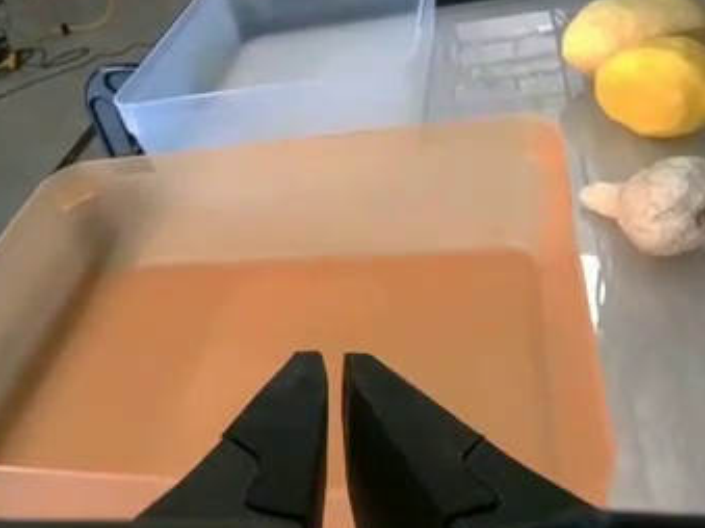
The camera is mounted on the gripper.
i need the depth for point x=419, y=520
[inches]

around 2.6 in

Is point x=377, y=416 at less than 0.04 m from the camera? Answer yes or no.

no

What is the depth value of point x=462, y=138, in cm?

around 30.2 cm

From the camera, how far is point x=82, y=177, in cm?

around 34.3 cm

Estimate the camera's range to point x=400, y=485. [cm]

around 7.2 cm

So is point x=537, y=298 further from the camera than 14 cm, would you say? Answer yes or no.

yes

